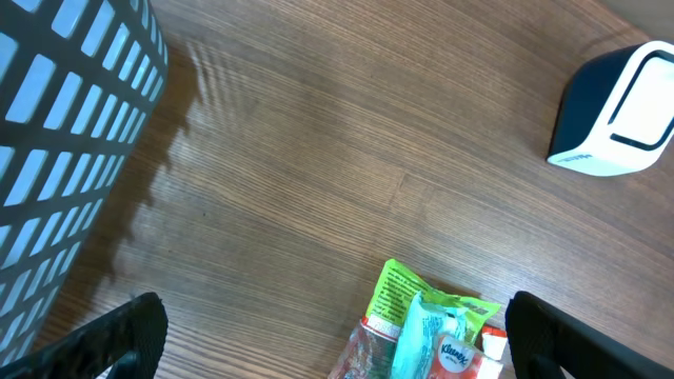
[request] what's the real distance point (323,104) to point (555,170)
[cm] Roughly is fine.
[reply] Around 28 cm
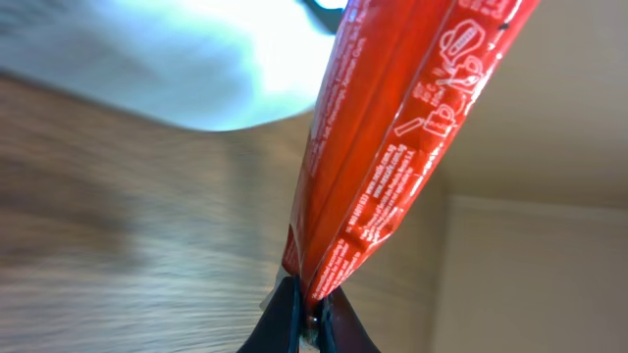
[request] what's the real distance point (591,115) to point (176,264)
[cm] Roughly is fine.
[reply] Around 45 cm
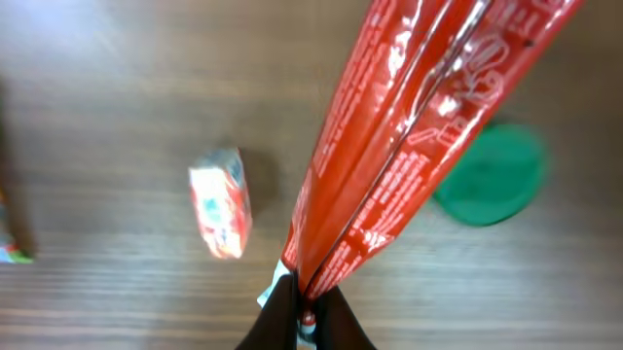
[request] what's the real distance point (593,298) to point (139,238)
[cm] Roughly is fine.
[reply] Around 47 cm
